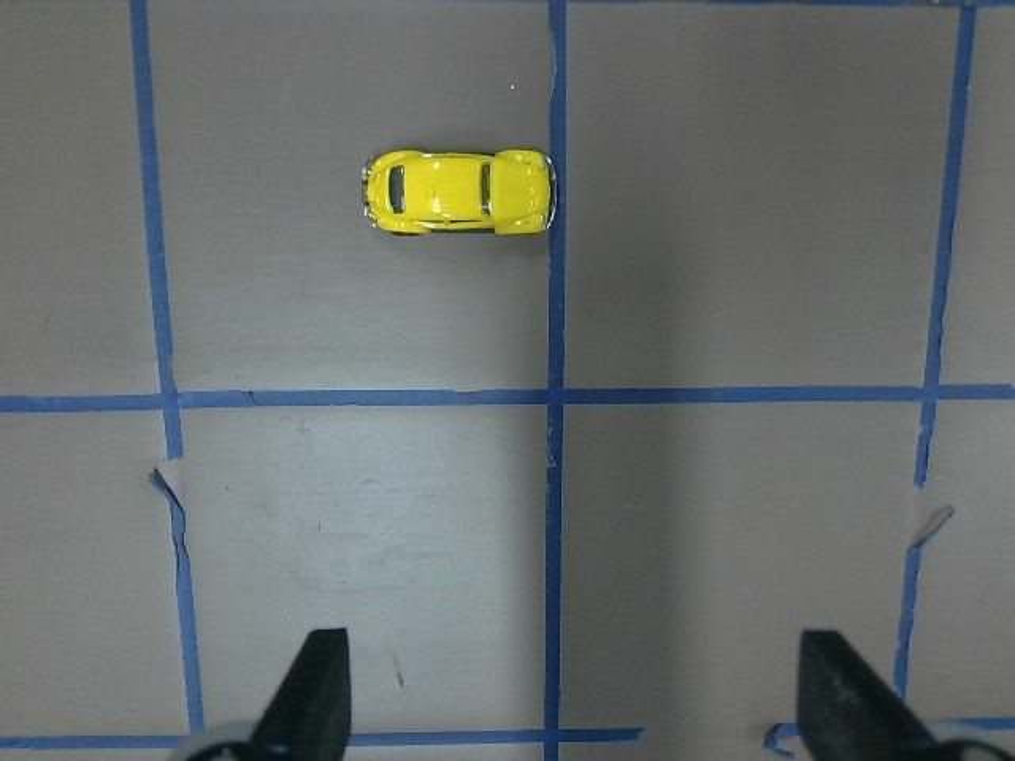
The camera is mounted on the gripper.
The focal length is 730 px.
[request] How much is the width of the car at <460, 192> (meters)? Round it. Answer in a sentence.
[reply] The real-world width of the car at <460, 192> is close to 0.04 m.
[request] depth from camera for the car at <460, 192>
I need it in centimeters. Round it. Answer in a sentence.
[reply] The camera is separated from the car at <460, 192> by 41 cm.
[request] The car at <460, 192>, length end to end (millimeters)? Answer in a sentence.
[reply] Measured end to end, the car at <460, 192> is approximately 115 mm.
